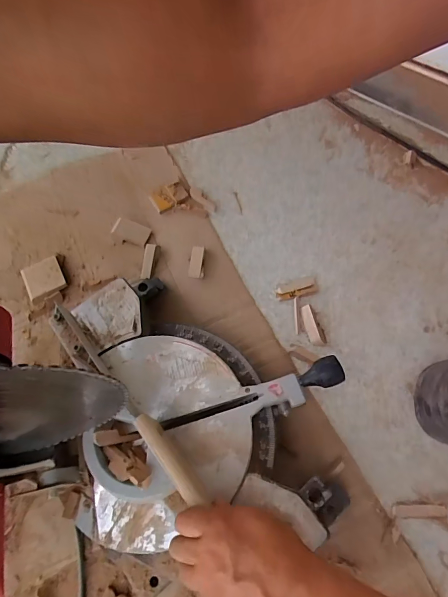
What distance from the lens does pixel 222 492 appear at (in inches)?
16.99

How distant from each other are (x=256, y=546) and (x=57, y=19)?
15.44 inches

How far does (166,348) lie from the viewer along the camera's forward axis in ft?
1.708

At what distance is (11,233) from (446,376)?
2.513 feet

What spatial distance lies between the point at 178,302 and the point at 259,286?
14.3 centimetres

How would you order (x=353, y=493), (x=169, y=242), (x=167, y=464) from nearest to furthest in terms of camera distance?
(x=167, y=464) → (x=353, y=493) → (x=169, y=242)

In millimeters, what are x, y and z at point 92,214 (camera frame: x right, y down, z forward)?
(-257, -163, 718)

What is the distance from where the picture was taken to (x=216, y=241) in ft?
2.249

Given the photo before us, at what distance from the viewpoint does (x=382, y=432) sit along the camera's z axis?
526 mm

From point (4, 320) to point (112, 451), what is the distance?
0.216 meters

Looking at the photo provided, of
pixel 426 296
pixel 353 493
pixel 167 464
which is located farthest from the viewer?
pixel 426 296

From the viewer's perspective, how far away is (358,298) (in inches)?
24.43

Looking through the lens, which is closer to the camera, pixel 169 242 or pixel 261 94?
pixel 261 94

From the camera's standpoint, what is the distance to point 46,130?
20.6 centimetres

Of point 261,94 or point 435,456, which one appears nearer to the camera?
point 261,94

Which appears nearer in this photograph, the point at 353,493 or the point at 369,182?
the point at 353,493

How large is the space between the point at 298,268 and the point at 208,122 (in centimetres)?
44.1

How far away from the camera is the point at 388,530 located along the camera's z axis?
472mm

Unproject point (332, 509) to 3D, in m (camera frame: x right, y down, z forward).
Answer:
(0.140, 0.274, 0.479)

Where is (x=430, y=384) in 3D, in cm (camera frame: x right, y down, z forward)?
(28.5, 11.9, 50.8)

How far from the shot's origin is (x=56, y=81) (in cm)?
18.1

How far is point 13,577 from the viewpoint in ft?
1.531

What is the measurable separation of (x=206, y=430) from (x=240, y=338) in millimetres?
174
